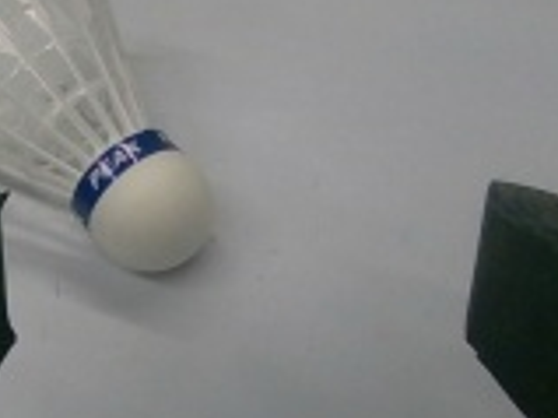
- viewer distance to the spot at pixel x=156, y=265: 15.2 centimeters.
- the spot at pixel x=254, y=47 depth estimate: 21.0 centimeters.
- 3D dist the spot at pixel x=545, y=324 to the spot at pixel x=352, y=279: 7.2 centimeters.
